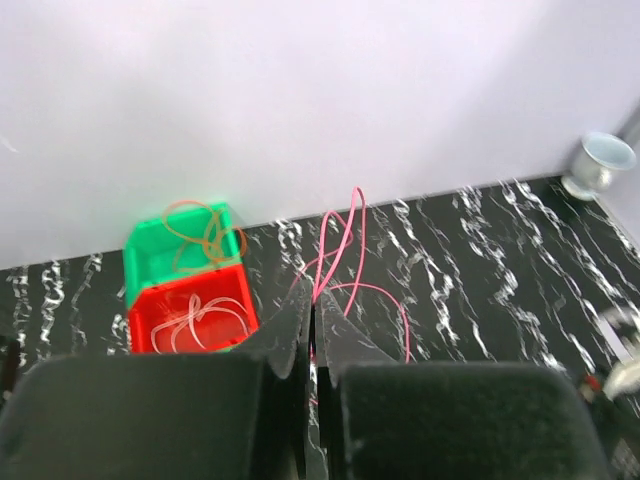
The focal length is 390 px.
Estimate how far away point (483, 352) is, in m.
0.572
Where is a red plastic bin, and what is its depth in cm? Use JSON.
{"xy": [161, 304], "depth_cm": 56.7}
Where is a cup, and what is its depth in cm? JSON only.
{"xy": [605, 155], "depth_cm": 70.9}
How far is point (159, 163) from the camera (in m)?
0.540
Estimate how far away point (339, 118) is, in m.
0.549
